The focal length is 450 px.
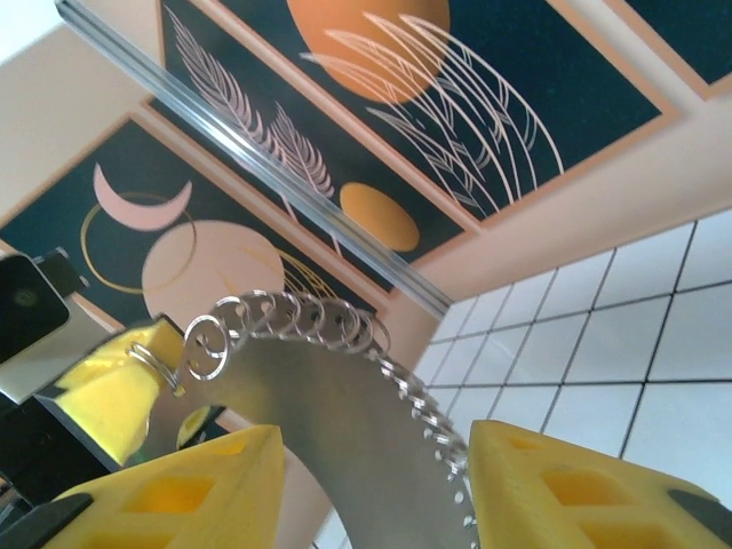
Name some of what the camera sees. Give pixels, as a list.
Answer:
- keyring [333,395]

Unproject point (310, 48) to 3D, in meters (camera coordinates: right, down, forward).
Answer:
(-0.076, -0.317, 0.618)

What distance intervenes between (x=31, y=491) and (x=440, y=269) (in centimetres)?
76.6

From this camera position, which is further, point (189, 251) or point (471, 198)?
point (189, 251)

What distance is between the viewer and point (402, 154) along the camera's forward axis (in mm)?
688

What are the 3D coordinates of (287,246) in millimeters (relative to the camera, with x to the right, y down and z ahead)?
(-156, -65, 904)

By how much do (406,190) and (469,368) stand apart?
0.305 meters

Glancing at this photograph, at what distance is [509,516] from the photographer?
0.224ft

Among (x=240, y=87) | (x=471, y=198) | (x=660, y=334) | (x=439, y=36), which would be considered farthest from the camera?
(x=240, y=87)

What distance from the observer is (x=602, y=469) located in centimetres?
6.9

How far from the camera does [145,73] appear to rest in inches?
33.78

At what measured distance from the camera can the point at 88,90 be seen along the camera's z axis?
2.731ft

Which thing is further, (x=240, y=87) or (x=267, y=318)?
(x=240, y=87)

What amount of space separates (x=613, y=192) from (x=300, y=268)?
22.39 inches

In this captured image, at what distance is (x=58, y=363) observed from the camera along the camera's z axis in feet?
0.739

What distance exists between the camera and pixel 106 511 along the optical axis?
0.061m

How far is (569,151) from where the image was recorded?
0.524 metres

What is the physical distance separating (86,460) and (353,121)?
59.1cm
